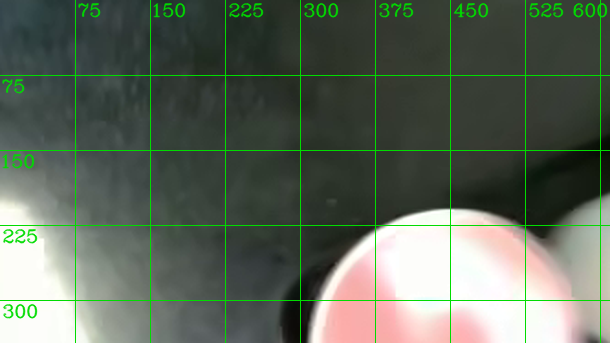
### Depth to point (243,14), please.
About 10.4 in.

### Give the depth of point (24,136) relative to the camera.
About 9.7 in.

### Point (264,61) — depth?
About 10.3 in.

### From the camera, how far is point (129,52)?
About 10.1 in.

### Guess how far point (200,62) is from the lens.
About 10.2 in.

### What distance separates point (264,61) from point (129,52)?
About 2.1 in.

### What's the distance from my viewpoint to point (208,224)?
About 9.7 in.

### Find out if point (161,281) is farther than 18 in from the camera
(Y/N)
N.

